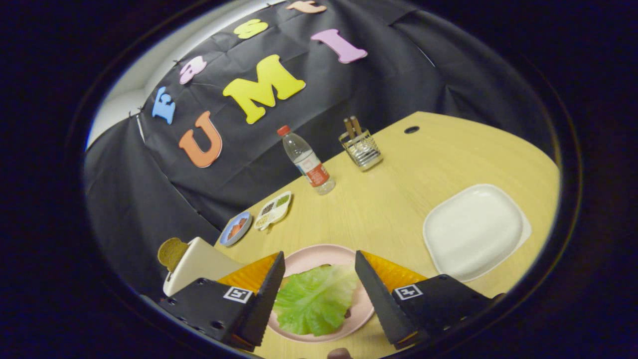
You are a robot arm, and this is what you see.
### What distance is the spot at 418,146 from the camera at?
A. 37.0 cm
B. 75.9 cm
A. 37.0 cm

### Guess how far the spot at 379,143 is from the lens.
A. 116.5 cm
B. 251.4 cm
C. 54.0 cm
C. 54.0 cm

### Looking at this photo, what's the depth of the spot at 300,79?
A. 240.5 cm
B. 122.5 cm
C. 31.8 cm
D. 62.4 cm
D. 62.4 cm

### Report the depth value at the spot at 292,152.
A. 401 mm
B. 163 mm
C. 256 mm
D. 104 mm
A. 401 mm

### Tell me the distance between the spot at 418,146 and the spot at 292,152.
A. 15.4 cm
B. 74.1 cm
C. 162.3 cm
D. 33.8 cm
D. 33.8 cm

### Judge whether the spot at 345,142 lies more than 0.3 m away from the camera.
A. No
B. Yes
B. Yes

